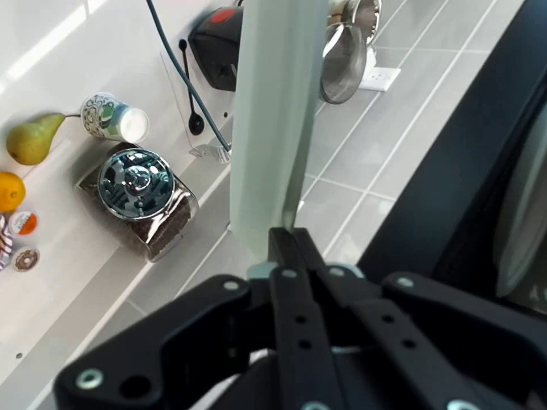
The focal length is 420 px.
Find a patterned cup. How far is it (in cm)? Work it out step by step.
Position in the image: (103, 117)
Edges: (81, 105), (145, 137)
Apparent size = √((145 - 81)² + (137 - 105)²) = 72 px
Real size ≈ 13.5 cm
Distance = focal length · real size / apparent size = 420 · 13.5 / 72 = 78.8 cm
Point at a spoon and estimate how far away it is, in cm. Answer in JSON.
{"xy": [195, 122], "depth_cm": 95.6}
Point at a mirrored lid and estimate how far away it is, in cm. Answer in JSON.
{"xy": [133, 202], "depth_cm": 69.7}
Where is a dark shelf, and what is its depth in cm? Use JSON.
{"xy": [458, 164], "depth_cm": 31.0}
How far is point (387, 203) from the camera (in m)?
0.73
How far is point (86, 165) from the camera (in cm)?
80.2
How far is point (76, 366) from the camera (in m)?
0.09
